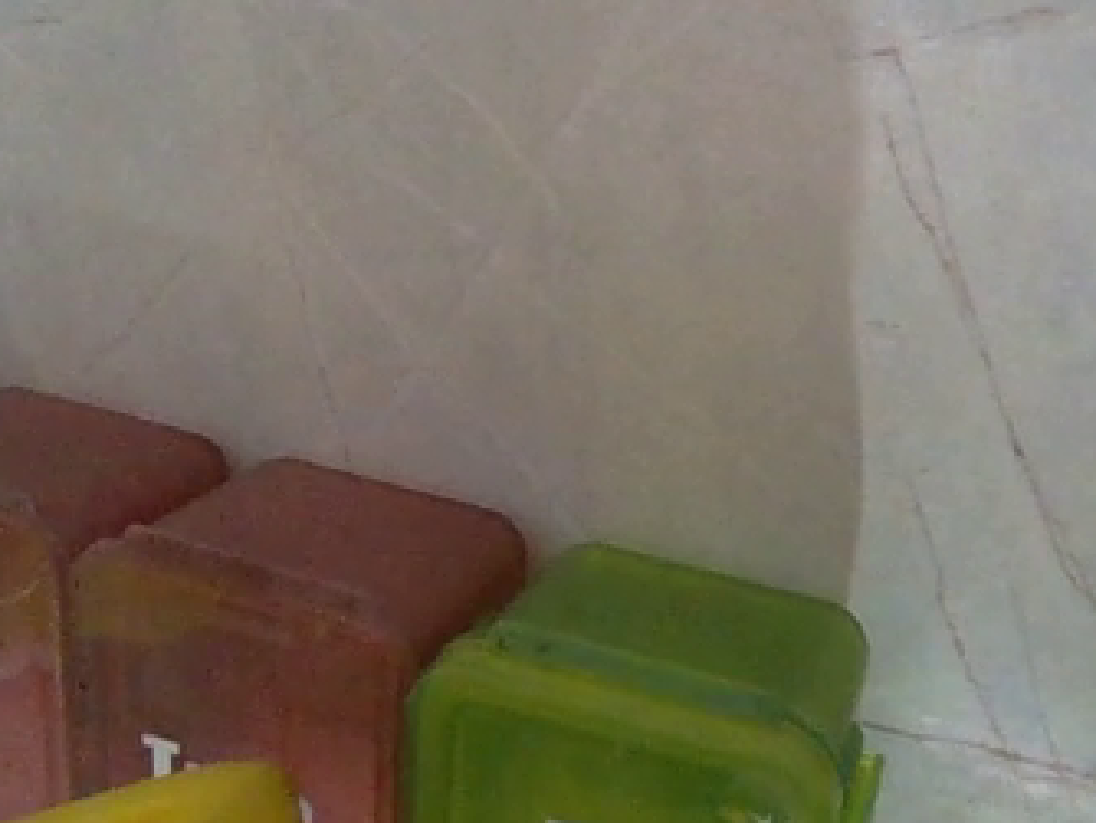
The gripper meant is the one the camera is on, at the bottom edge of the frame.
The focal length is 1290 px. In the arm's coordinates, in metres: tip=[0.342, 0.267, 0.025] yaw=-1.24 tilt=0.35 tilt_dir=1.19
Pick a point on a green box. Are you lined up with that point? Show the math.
Green box: pixel (644, 778)
Where the gripper would land: (710, 818)
Offset right in the image ≈ -0.001 m
Offset up in the image ≈ 0.010 m
Image right, in the arm's axes = (cos(yaw), sin(yaw)) = (cos(-1.24), sin(-1.24)) = (0.325, -0.946)
Image up, in the arm's axes = (-sin(yaw), cos(yaw)) = (0.946, 0.325)
Move = offset right · image right + offset up · image up = -0.001 · (0.325, -0.946) + 0.010 · (0.946, 0.325) = (0.009, 0.004) m
Target = tip + move = (0.342, 0.267) + (0.009, 0.004) = (0.351, 0.271) m
Length of the move = √(0.009² + 0.004²) = 0.010 m
Lined up (within 0.02 m)? 0.010 < 0.02, so yes
